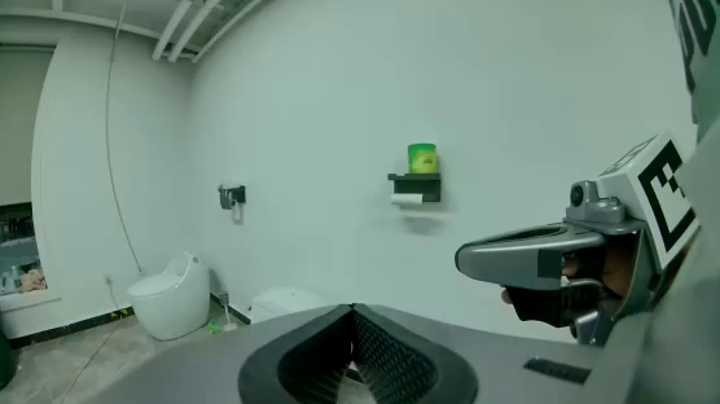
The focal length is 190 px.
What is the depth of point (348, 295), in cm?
87.8
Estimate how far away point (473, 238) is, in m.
0.611
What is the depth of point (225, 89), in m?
1.309
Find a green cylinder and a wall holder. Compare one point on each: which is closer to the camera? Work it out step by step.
Green cylinder: at (424, 153), depth ≈ 58.4 cm
Wall holder: at (403, 187), depth ≈ 71.6 cm
Comparison: 58.4 < 71.6
Closer: green cylinder
